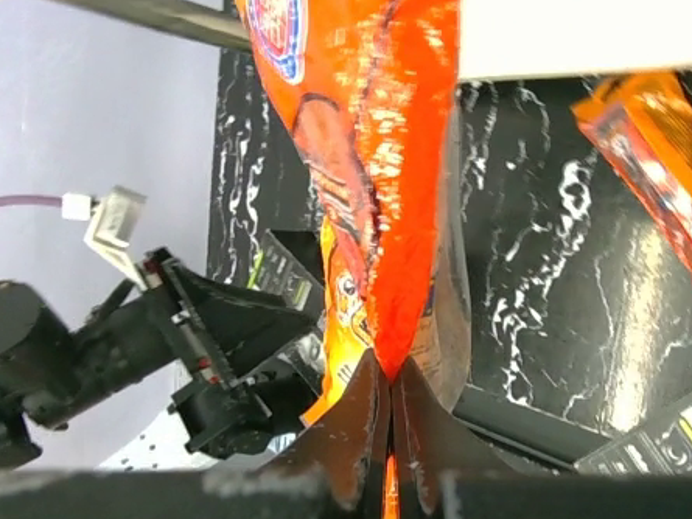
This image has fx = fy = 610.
Q: which is nearer, the point at (347, 87) or the point at (644, 389)
Return JSON.
A: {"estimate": "point at (347, 87)"}
Q: In this image, which is closer: the point at (66, 285) or the point at (327, 129)? Return JSON.
A: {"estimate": "point at (327, 129)"}
Q: What's the range from the camera to the point at (489, 95) in cm? Roughly is fine. Return JSON.
A: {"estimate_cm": 52}
Q: What's the distance to the point at (610, 149) from the camera position in cm? Roughly is fine. Return JSON.
A: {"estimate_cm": 42}
